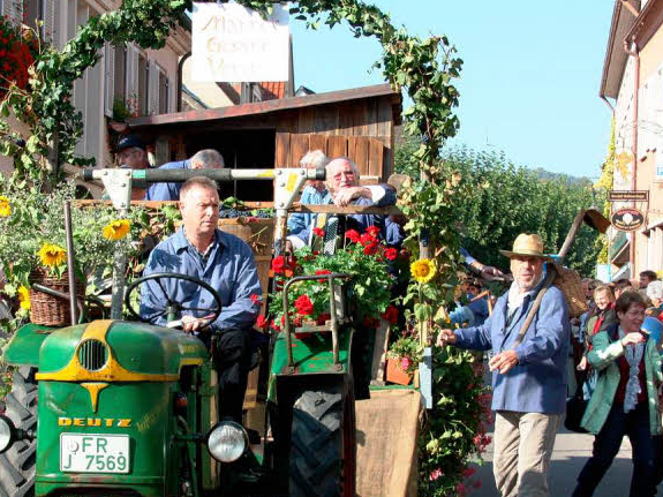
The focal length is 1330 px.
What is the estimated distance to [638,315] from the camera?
1029cm

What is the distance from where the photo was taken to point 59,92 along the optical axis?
30.2 ft

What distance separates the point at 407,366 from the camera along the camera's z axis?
8.40 m

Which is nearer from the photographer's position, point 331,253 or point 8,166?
point 331,253

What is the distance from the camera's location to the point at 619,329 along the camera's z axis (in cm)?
1032

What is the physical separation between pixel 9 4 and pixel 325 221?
12800 mm

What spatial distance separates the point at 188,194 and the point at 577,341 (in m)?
6.05

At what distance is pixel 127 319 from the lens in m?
6.15

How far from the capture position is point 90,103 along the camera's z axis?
25131mm

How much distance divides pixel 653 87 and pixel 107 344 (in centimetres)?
3074

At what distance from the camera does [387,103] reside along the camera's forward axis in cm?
1760

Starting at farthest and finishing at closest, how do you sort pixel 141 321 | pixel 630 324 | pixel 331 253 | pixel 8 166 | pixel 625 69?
1. pixel 625 69
2. pixel 8 166
3. pixel 630 324
4. pixel 331 253
5. pixel 141 321

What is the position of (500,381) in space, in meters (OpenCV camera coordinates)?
(1.02, 0.80, 8.08)

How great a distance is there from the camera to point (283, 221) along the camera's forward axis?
7800 millimetres

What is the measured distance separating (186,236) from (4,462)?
1541mm

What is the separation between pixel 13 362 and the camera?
561 cm

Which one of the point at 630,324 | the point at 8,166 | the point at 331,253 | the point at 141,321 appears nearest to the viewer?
the point at 141,321

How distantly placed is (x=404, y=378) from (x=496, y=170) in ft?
135

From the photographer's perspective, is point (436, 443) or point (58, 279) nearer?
point (58, 279)

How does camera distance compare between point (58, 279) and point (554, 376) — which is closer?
point (58, 279)

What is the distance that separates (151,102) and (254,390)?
24545 millimetres

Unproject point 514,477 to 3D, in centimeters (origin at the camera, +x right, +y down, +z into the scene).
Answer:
(111, 139, 808)

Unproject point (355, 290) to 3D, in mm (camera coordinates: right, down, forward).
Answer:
(136, 234, 7503)
